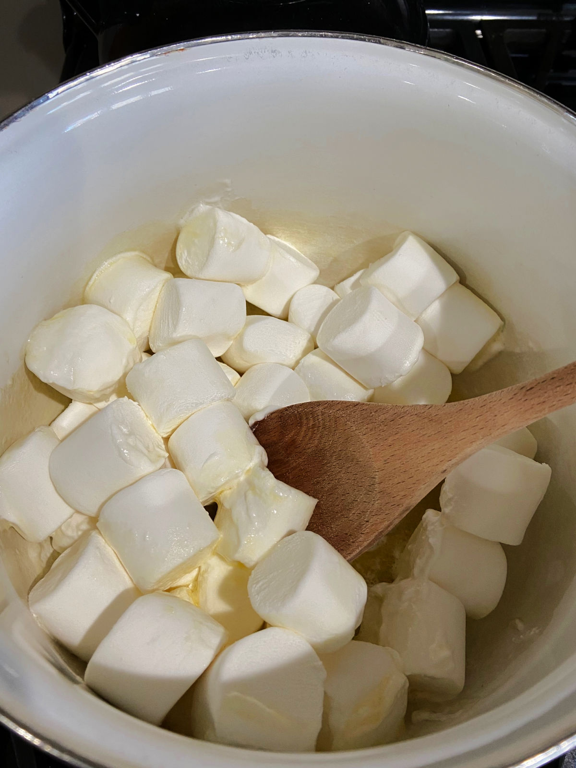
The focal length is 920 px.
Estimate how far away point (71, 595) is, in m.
0.24
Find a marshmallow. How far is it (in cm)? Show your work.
Pixel: (153, 655)
Edges: (104, 698), (203, 612)
Span in the image = √((203 − 104)² + (698 − 612)²) = 131 px
Actual span ≈ 3.2 cm
Distance = focal length × actual span ÷ span in the image = 920 × 3.2 ÷ 131 = 22.5 cm
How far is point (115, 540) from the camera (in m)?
0.25
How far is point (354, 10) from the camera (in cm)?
29.6
